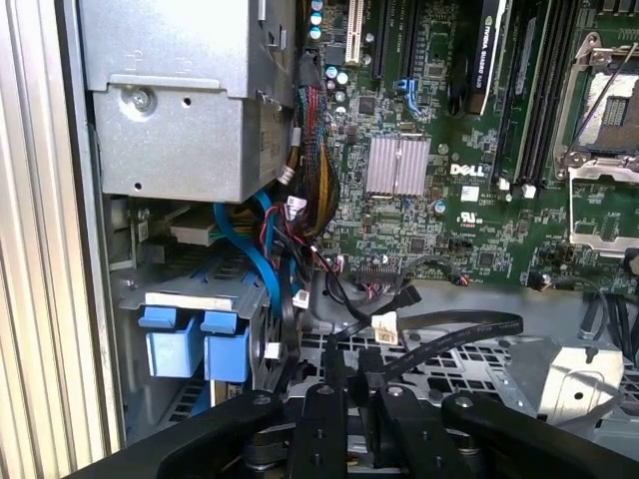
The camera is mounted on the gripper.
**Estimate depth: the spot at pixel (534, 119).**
Approx. 0.282 m

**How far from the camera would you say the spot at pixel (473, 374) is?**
Approx. 0.308 m

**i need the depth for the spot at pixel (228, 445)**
Approx. 0.095 m

